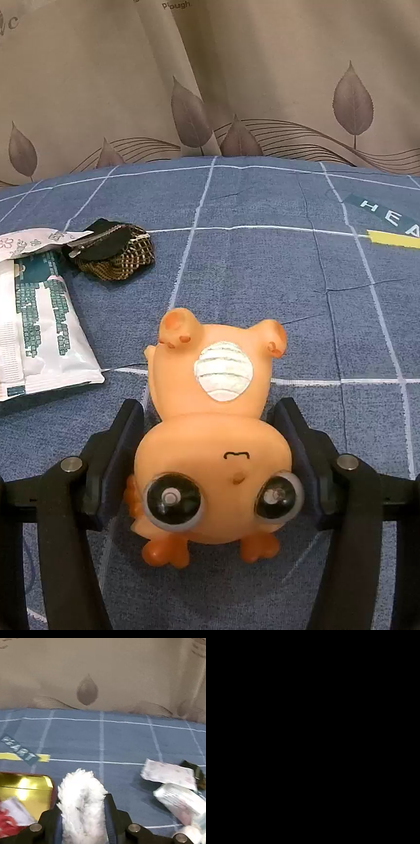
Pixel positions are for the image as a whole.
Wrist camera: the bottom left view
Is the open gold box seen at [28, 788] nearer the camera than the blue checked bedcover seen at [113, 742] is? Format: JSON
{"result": true}
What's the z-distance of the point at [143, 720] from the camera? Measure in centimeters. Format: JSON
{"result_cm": 39.3}
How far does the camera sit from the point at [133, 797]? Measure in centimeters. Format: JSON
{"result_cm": 24.1}
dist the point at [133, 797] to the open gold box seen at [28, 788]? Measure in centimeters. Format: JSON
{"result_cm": 17.2}
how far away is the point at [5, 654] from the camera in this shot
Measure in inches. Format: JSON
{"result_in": 10.8}
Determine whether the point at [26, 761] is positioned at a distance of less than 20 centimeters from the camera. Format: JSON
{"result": false}
